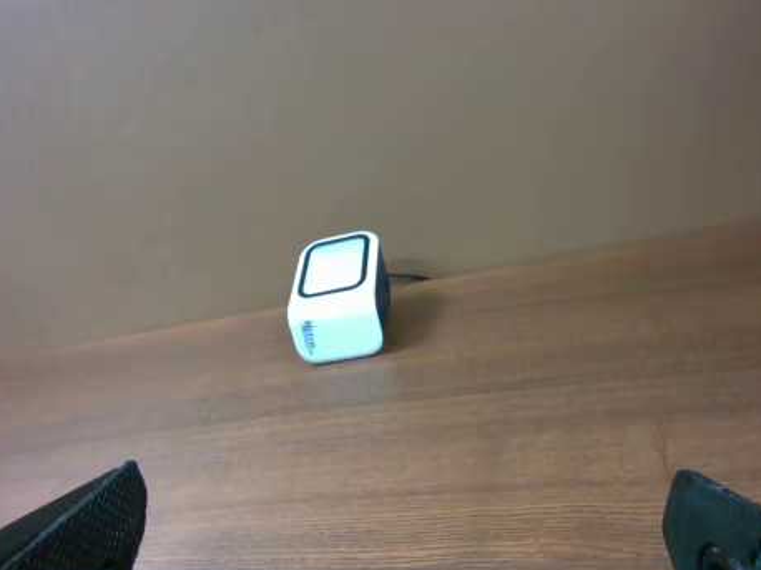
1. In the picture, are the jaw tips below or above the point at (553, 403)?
below
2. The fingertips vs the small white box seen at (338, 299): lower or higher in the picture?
lower
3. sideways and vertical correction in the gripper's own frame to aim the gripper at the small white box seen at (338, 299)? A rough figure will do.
left 7 cm; down 14 cm
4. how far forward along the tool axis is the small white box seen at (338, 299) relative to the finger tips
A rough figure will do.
39 cm
